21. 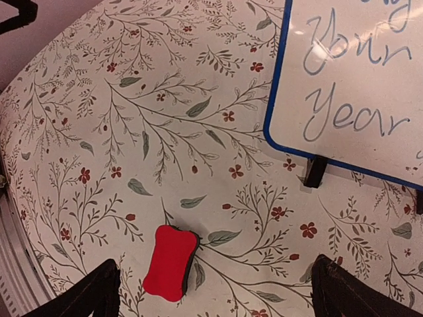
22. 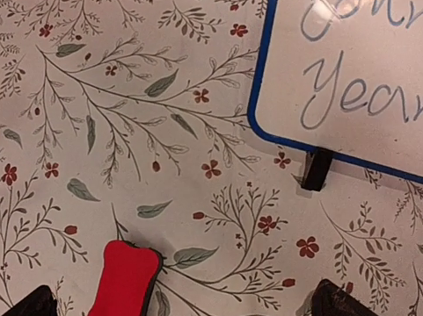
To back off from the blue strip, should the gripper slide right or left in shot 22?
left

